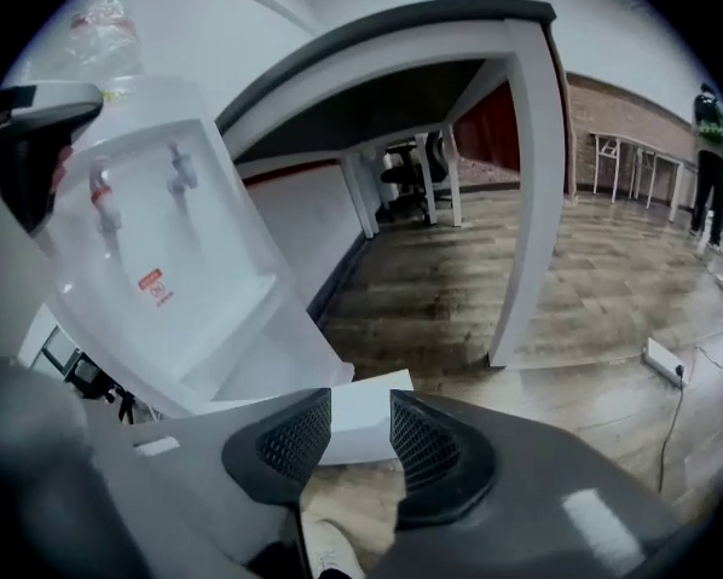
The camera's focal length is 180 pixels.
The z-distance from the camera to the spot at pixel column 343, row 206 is 44.6 inches.
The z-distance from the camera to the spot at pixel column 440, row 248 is 39.3 inches.
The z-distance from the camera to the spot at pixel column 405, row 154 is 49.7 inches.
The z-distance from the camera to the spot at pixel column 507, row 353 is 16.6 inches.
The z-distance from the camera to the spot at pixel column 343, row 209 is 44.8 inches.
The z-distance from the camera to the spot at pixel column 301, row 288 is 29.8 inches.
